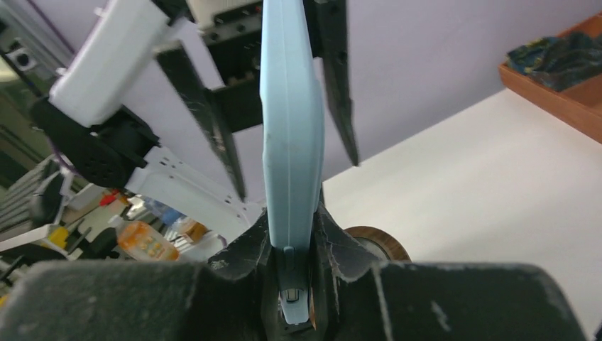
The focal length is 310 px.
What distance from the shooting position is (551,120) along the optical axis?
50.4 cm

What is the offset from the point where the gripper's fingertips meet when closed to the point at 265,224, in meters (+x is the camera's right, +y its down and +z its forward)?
(-0.010, 0.002, -0.042)

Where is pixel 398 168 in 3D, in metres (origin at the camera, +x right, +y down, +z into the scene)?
(0.204, -0.006, 0.632)

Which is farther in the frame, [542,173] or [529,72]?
[529,72]

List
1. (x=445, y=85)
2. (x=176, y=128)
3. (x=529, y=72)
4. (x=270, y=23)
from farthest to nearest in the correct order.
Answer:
(x=176, y=128) → (x=445, y=85) → (x=529, y=72) → (x=270, y=23)

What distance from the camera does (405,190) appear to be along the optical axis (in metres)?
0.576

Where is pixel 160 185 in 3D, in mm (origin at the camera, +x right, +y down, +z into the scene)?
(-189, 19, 415)

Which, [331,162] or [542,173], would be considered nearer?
[542,173]

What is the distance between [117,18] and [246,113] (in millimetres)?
161

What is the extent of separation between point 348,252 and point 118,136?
0.396 meters

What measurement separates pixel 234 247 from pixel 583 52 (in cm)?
65.1

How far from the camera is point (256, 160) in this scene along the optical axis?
30.88 inches

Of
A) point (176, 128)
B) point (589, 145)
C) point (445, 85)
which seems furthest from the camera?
point (176, 128)

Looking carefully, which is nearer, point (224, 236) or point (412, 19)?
point (224, 236)

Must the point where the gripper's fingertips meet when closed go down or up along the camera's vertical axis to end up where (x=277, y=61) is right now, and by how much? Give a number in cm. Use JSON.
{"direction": "up", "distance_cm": 4.4}

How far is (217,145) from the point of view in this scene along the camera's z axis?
23.0 centimetres

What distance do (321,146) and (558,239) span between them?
437 millimetres

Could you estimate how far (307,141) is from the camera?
74 millimetres

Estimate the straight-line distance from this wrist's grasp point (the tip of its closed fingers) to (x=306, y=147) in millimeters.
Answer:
78

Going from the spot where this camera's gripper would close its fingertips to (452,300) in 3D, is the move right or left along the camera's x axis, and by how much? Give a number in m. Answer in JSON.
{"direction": "right", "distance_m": 0.017}

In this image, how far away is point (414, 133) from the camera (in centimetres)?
74.2

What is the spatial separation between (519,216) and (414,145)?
0.886 feet

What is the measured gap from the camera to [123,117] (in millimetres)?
408

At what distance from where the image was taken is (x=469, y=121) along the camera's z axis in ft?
2.018

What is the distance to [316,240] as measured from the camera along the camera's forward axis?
94mm

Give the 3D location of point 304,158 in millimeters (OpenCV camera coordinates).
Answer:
(1, -3, 76)

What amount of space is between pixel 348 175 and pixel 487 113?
308 mm
